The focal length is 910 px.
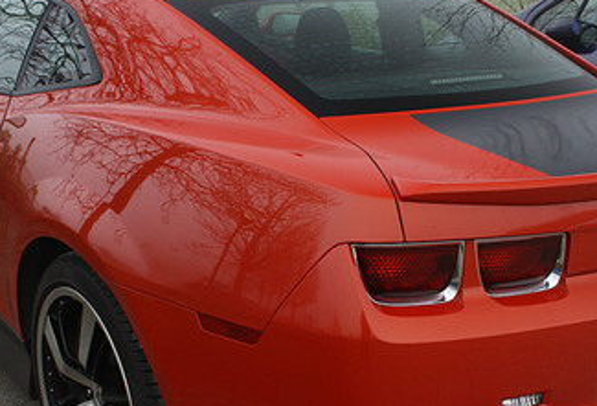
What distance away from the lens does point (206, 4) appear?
2390mm

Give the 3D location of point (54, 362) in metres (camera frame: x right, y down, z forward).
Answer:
(-0.67, 0.44, 2.47)

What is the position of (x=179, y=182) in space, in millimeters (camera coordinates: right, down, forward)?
(-253, -42, 1929)

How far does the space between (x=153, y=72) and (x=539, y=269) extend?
3.58ft

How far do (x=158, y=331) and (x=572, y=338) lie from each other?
839 millimetres

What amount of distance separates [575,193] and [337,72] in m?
0.70

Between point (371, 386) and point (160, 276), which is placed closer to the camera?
point (371, 386)

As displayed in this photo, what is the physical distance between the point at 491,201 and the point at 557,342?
298 millimetres

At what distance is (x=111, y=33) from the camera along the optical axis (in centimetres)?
246

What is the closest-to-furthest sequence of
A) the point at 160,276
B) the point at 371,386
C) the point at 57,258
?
1. the point at 371,386
2. the point at 160,276
3. the point at 57,258

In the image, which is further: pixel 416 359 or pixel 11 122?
pixel 11 122

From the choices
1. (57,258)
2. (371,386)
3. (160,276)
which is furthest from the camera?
(57,258)

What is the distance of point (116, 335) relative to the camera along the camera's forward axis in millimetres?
2049

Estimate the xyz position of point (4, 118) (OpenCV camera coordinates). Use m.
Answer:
(-0.84, -0.24, 2.63)

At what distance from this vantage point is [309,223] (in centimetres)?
168

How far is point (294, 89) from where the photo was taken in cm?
208

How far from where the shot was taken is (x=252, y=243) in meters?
1.74

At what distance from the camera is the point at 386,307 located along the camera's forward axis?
1.62m

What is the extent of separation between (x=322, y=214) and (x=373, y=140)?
27 centimetres

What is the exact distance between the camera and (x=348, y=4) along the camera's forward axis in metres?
2.57

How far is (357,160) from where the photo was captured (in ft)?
5.76

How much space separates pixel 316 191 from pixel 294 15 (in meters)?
0.86
